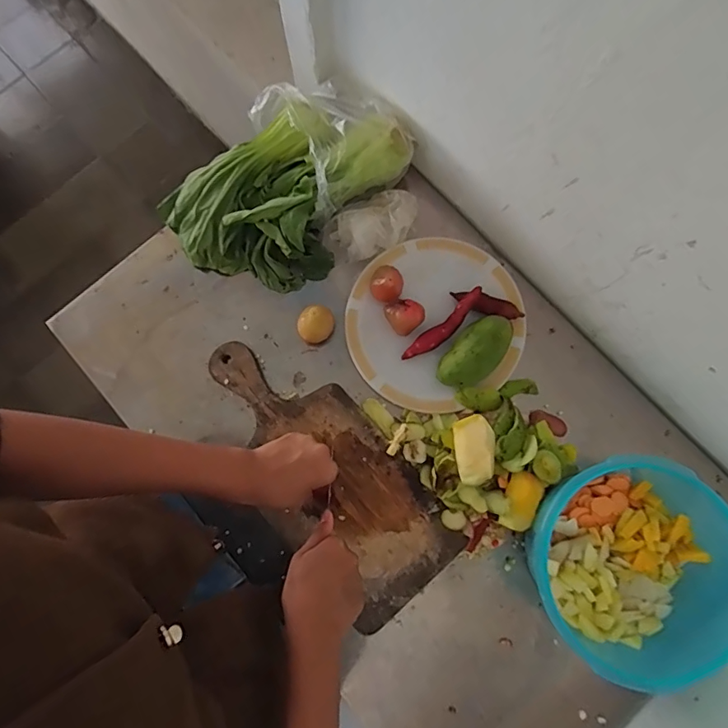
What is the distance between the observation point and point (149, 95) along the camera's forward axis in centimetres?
151.7

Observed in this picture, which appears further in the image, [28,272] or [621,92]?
[28,272]

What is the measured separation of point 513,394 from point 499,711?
0.358 metres

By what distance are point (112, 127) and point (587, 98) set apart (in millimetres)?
1616

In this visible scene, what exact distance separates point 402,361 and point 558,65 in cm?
33.7

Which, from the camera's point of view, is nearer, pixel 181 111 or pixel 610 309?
pixel 610 309

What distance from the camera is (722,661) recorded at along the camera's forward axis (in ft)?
1.362

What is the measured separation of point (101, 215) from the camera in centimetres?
150.7

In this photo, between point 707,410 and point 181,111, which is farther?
point 181,111

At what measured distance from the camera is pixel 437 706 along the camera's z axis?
1.706 feet

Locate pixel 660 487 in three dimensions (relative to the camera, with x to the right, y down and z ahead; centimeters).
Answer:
(33.4, 13.9, 52.6)

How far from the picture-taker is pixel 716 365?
0.452 m

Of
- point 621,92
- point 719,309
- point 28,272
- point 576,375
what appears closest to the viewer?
point 621,92

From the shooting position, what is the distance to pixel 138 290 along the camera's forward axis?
61.9 cm

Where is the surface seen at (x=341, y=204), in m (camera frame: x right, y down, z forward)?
(-0.029, -0.202, 0.592)

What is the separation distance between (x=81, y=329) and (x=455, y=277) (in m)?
0.488

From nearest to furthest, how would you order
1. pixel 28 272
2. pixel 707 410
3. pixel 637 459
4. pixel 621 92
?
pixel 621 92, pixel 637 459, pixel 707 410, pixel 28 272

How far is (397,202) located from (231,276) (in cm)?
23.7

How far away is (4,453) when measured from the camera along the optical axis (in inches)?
12.17

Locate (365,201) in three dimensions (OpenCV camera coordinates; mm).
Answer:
(2, -211, 608)

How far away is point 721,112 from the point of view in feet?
0.996

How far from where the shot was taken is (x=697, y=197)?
13.73 inches

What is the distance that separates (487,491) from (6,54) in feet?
6.768
